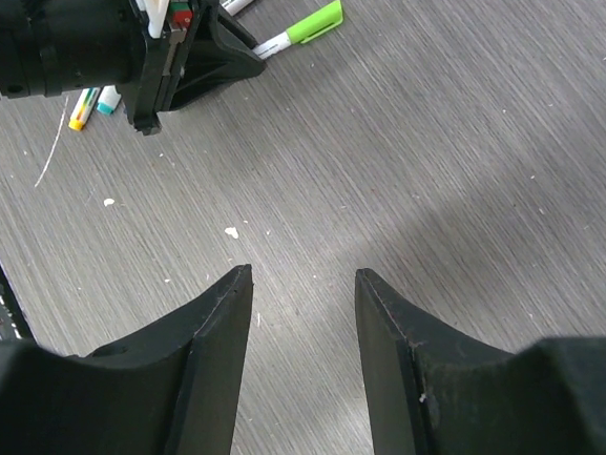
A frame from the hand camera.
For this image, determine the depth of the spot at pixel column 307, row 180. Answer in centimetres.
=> around 28.7 cm
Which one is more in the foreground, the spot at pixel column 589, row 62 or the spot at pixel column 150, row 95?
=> the spot at pixel column 150, row 95
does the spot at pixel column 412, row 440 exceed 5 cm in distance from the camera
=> yes
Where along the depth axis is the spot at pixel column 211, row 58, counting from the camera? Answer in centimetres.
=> around 25.1 cm
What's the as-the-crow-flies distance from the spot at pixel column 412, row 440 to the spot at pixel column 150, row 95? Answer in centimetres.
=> around 20.5 cm
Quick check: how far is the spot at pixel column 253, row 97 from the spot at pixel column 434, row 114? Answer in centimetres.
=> around 12.7 cm
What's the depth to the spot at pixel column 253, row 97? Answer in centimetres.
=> around 29.9 cm
